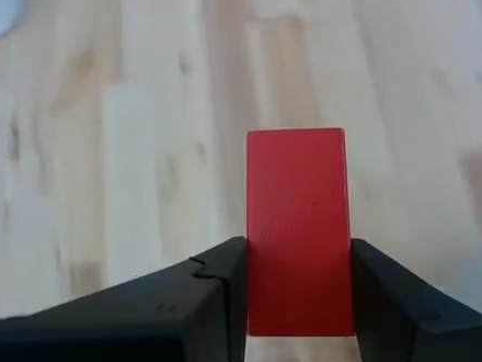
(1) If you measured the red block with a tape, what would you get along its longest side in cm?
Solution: 6.0cm
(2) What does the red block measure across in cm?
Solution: 3.0cm
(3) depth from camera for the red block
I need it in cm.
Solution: 10.3cm
